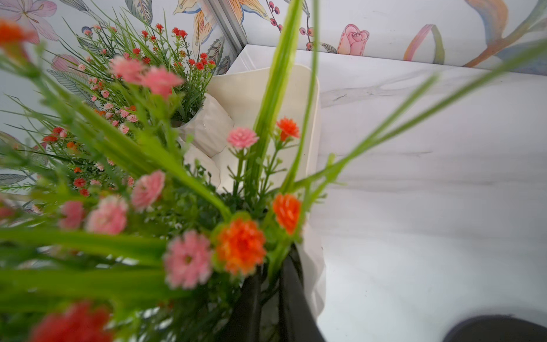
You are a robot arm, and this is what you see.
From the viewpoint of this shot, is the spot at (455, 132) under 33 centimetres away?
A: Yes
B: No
A
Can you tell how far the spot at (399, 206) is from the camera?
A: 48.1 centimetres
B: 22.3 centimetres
B
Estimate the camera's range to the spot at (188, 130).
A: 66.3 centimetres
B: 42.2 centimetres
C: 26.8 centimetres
C
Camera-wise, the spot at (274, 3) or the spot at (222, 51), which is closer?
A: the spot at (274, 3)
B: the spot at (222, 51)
A
